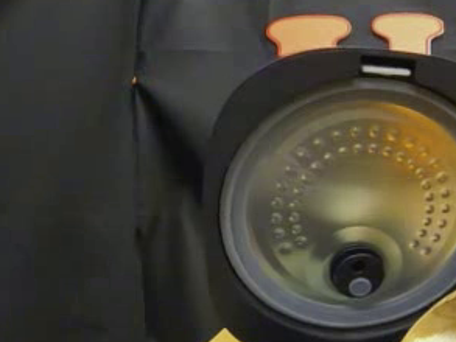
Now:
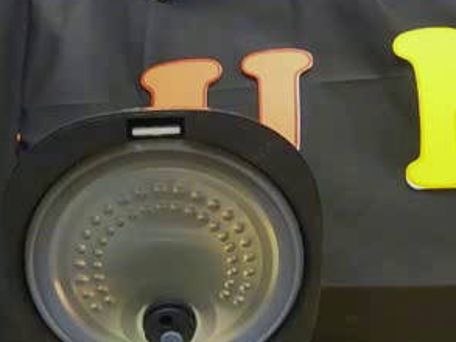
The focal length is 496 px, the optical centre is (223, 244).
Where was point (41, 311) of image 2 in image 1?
[228, 250]
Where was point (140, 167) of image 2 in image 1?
[355, 106]
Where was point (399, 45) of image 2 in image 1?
out of view
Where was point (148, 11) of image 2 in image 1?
out of view
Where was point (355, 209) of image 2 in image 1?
out of view
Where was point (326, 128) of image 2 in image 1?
out of view
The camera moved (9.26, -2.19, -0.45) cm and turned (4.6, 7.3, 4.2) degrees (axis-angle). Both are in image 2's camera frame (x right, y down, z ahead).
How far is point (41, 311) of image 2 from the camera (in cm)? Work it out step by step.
In image 1: (228, 250)
Lens distortion: too large to triangulate
Depth ≈ 34.5 cm
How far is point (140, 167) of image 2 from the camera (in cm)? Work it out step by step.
In image 1: (355, 106)
Lens distortion: too large to triangulate
Depth ≈ 30.5 cm
